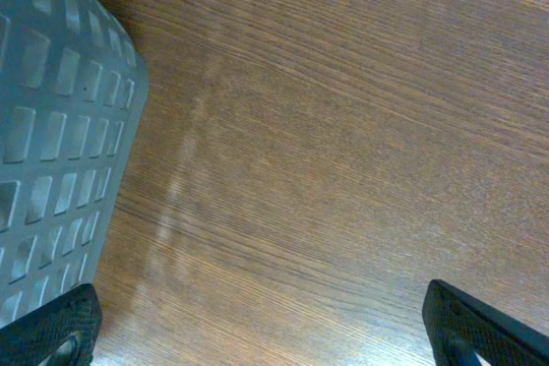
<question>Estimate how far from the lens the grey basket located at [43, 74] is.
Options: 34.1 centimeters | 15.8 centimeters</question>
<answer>15.8 centimeters</answer>
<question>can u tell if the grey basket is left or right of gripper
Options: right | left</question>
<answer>left</answer>
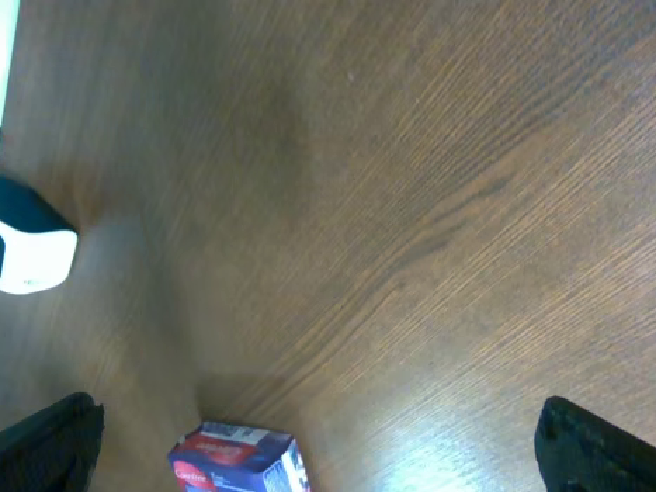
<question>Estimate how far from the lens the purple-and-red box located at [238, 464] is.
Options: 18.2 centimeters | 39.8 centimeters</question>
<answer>39.8 centimeters</answer>
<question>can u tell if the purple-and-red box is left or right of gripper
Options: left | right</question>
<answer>left</answer>
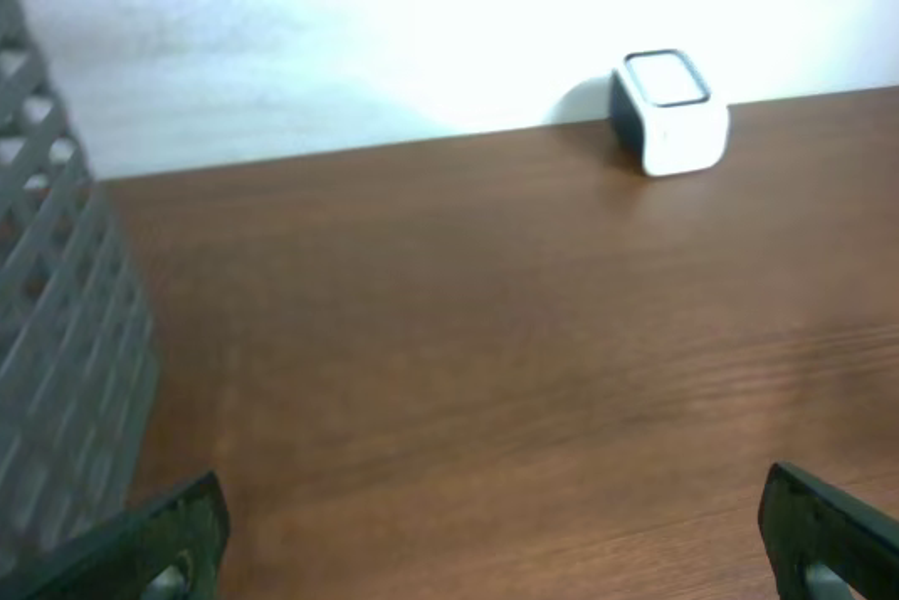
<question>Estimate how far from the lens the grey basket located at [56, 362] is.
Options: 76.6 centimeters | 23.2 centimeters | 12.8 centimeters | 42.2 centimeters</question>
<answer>23.2 centimeters</answer>
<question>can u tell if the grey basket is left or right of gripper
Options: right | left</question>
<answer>left</answer>
